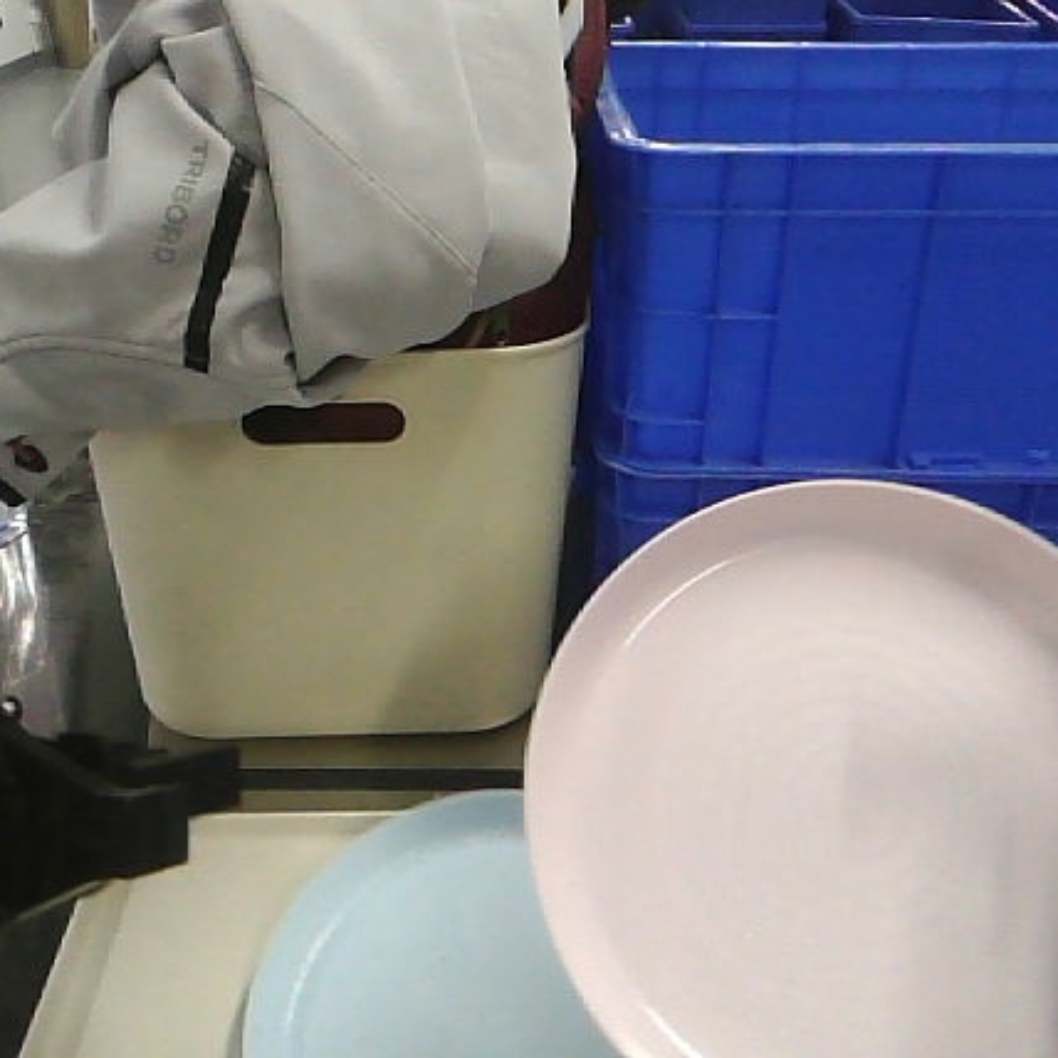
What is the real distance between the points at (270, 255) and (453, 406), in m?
0.147
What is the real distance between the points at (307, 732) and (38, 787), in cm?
32.2
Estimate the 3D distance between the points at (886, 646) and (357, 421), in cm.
29.5
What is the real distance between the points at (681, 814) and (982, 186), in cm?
34.0
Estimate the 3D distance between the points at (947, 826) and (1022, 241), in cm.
31.6
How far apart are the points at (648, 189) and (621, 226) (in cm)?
3.8
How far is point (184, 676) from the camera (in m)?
0.640
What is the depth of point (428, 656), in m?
0.637
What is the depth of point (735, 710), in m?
0.364
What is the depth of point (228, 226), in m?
0.447
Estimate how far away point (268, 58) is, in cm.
44.6
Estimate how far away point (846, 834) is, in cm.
34.5
